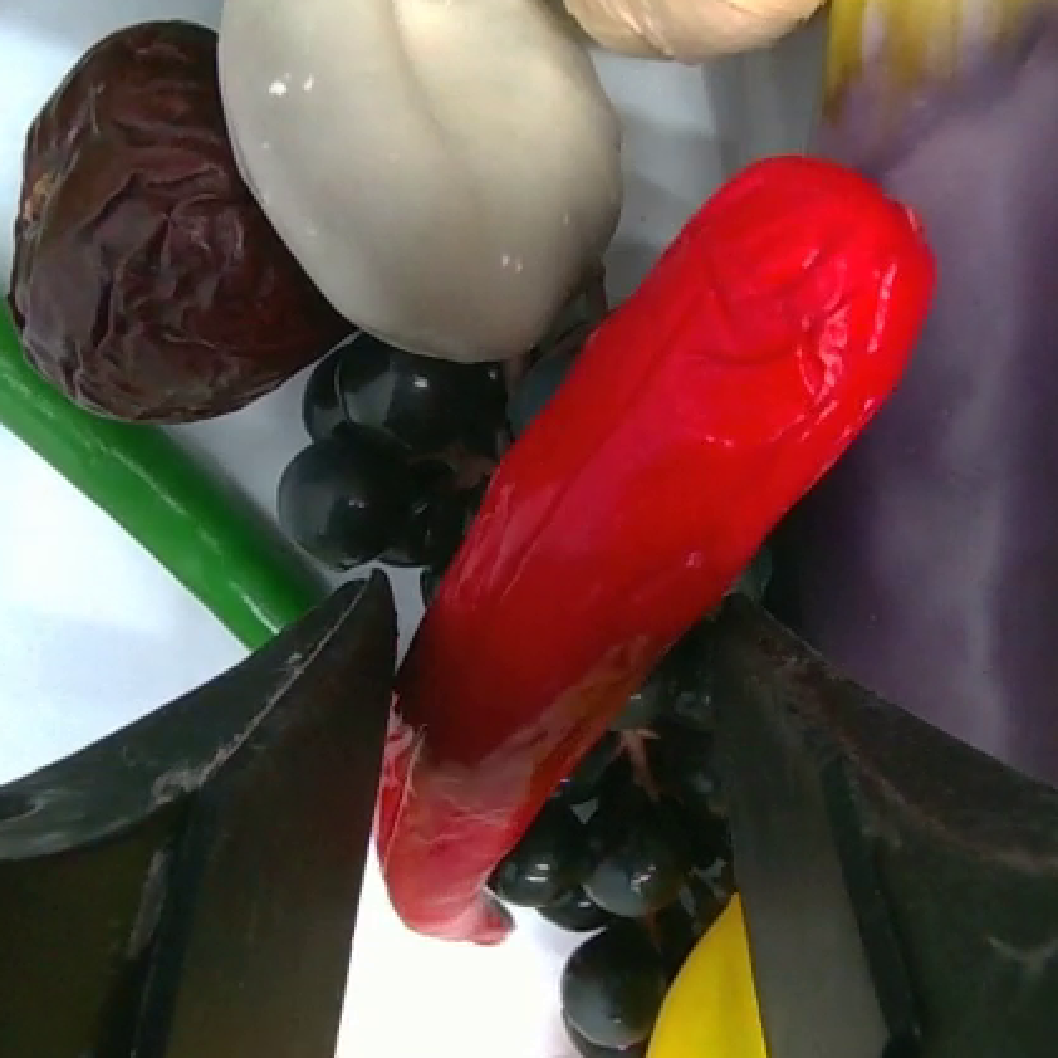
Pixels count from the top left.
**Quick one: is the round fruit at (348, 478) under 30 millimeters wide? True or false?**
true

